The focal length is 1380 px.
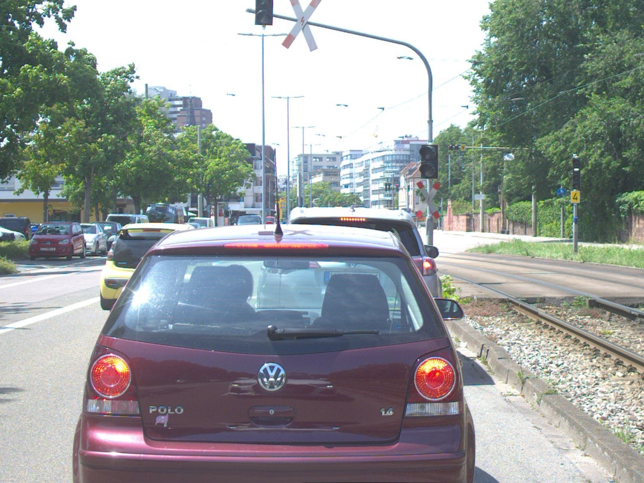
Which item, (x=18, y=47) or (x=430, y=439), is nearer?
(x=430, y=439)

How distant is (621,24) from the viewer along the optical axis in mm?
75784

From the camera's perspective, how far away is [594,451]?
9183 millimetres

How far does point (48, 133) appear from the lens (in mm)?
62093

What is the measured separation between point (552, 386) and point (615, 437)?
283 centimetres

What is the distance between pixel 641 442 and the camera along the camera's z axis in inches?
359

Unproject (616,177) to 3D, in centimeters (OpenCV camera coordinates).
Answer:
(1444, -312, 6756)

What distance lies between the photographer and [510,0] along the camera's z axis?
71673 mm

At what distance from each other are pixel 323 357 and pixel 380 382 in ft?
0.79

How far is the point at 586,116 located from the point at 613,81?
275 cm

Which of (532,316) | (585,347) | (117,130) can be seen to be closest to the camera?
(585,347)

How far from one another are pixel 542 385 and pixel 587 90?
61.2 m

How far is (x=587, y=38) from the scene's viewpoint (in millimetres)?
73774

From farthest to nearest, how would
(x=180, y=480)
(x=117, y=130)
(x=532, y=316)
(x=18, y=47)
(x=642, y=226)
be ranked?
(x=117, y=130), (x=642, y=226), (x=18, y=47), (x=532, y=316), (x=180, y=480)

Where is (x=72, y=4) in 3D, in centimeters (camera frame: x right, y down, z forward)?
(-932, -880, 5157)

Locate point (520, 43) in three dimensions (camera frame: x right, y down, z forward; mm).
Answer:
(10505, -10403, 72800)

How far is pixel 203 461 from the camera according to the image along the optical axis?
16.8ft

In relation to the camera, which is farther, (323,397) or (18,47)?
(18,47)

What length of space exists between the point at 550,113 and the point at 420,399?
70.9m

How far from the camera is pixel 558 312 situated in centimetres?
2310

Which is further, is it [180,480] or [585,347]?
[585,347]

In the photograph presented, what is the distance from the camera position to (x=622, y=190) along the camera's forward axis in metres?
68.3

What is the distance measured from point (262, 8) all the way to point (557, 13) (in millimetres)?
50825
